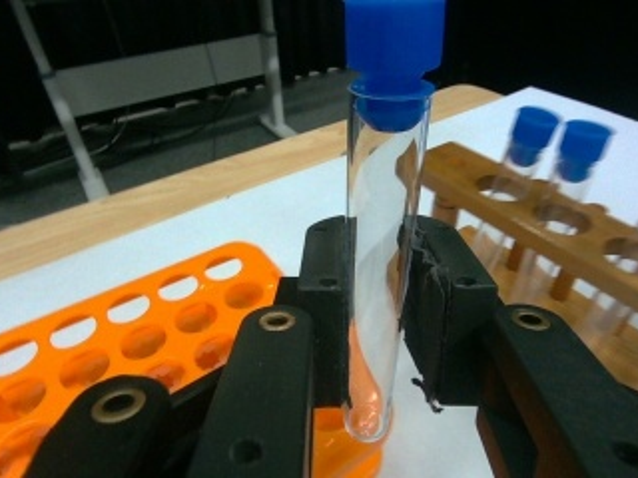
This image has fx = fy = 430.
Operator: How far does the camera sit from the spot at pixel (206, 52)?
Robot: Looking through the camera, the spot at pixel (206, 52) is about 160.0 centimetres away.
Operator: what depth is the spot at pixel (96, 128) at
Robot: As far as I can tell, the spot at pixel (96, 128) is 192.3 centimetres from the camera.
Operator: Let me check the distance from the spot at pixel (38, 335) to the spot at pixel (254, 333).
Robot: The vector from the spot at pixel (38, 335) to the spot at pixel (254, 333) has a length of 15.5 centimetres.
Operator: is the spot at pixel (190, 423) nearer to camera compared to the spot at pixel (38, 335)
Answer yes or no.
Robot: Yes.
